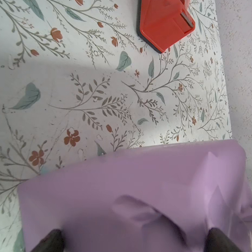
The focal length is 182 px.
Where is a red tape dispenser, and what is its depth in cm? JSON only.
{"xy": [162, 11], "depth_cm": 24.4}
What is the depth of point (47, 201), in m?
0.117
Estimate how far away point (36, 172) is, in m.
0.149
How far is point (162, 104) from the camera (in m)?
0.281
